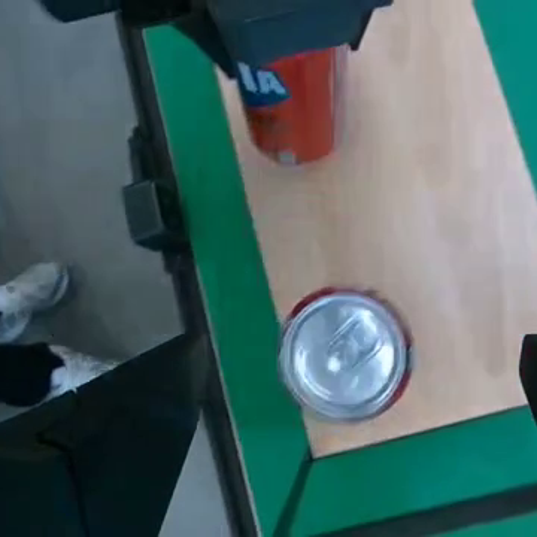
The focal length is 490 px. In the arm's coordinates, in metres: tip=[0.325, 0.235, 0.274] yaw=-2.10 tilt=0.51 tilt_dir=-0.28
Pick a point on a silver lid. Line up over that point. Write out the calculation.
Silver lid: pixel (343, 352)
Going straight down, the gripper lands at: (375, 344)
Gap right in the image: about -0.014 m
Gap up in the image: about -0.004 m
Image right, in the arm's axes = (cos(yaw), sin(yaw)) = (cos(-2.10), sin(-2.10)) = (-0.505, -0.863)
Image up, in the arm's axes = (-sin(yaw), cos(yaw)) = (0.863, -0.505)
Move = gap right * image right + gap up * image up = -0.014 * (-0.505, -0.863) + (-0.004) * (0.863, -0.505) = (0.004, 0.014) m
Goal = tip + move = (0.325, 0.235) + (0.004, 0.014) = (0.329, 0.249) m
Length of the move = sqrt(0.004^2 + 0.014^2) = 0.015 m
Lined up before the move (within 0.02 m)? 0.015 < 0.02, so yes
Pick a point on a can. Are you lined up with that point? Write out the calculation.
Can: pixel (291, 88)
Going straight down, the gripper lands at: (375, 344)
Gap right in the image: about -0.041 m
Gap up in the image: about 0.130 m
Image right, in the arm's axes = (cos(yaw), sin(yaw)) = (cos(-2.10), sin(-2.10)) = (-0.505, -0.863)
Image up, in the arm's axes = (-sin(yaw), cos(yaw)) = (0.863, -0.505)
Move = gap right * image right + gap up * image up = -0.041 * (-0.505, -0.863) + 0.130 * (0.863, -0.505) = (0.133, -0.030) m
Goal = tip + move = (0.325, 0.235) + (0.133, -0.030) = (0.458, 0.205) m
Length of the move = sqrt(0.133^2 + (-0.030)^2) = 0.136 m
Lined up (within 0.02 m)? 0.136 >= 0.02, so no
